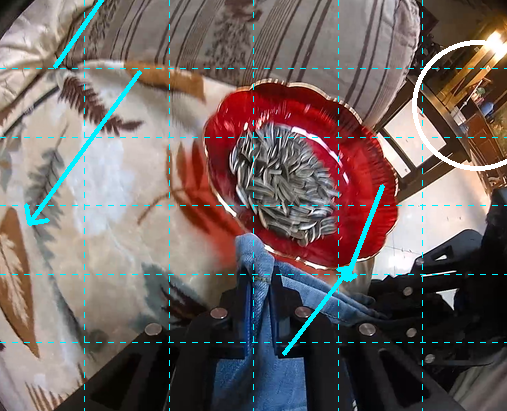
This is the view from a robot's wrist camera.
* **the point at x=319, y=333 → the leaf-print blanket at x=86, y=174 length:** 23.7 cm
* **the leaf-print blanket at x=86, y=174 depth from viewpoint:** 16.6 cm
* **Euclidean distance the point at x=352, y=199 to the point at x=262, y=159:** 11.4 cm
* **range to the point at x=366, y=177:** 22.4 cm
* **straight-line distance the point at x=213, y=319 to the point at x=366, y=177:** 22.8 cm
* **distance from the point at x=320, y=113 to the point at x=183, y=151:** 16.7 cm
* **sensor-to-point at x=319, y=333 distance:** 6.3 cm
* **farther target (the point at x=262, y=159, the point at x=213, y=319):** the point at x=262, y=159
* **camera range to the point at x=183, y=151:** 19.7 cm
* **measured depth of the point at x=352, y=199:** 22.2 cm
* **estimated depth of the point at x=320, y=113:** 23.3 cm
